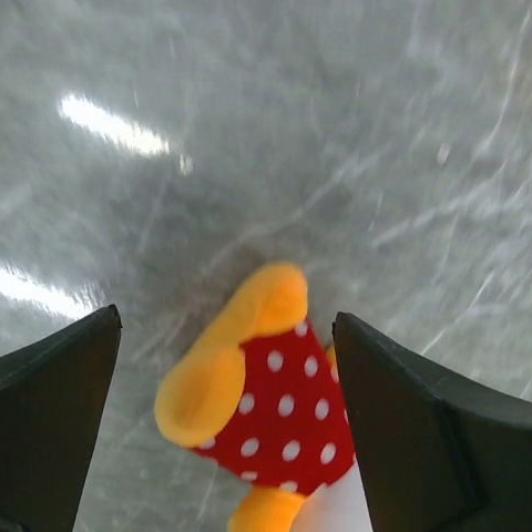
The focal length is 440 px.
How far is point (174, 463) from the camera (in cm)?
25.3
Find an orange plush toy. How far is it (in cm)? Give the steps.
Position in the image: (251, 399)
Edges: (212, 324), (323, 485)
Size in the image = √((323 − 212)² + (485 − 324)²) = 196 px
Real size ≈ 9.1 cm
Distance from the camera = focal length × real size / size in the image = 440 × 9.1 / 196 = 20.4 cm
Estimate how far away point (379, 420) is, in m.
0.099
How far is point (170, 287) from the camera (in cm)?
23.2
